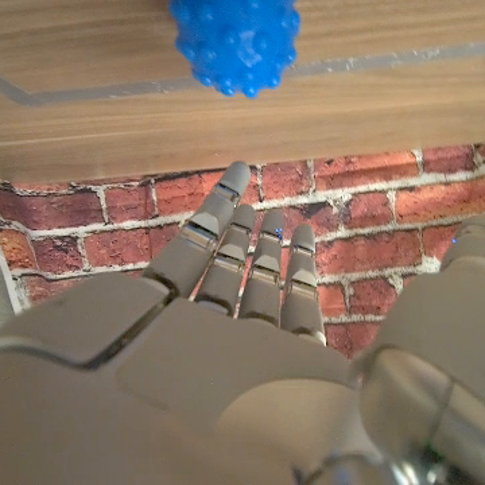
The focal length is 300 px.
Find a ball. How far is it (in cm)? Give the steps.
Pixel: (240, 43)
Edge pixels: (177, 49), (295, 49)
Size in the image = 295 - 177 = 118 px
True size ≈ 5.5 cm
Distance = focal length × true size / size in the image = 300 × 5.5 / 118 = 14.0 cm
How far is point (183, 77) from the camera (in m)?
0.243
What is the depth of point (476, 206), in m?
0.491
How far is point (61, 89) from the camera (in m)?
0.245
